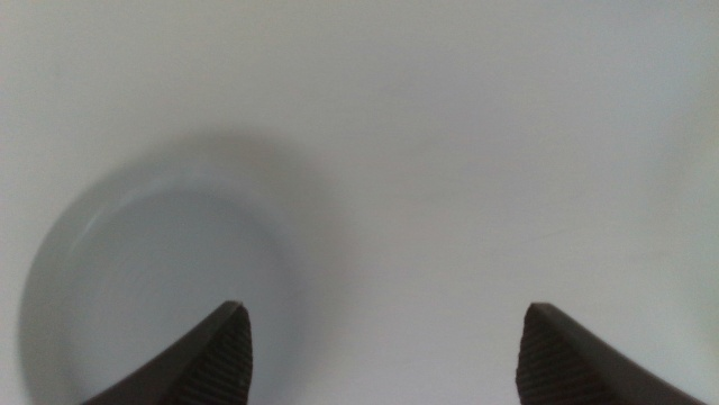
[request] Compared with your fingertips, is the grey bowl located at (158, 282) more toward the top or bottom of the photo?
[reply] Top.
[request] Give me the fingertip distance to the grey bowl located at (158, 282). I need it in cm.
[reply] 22.8 cm.
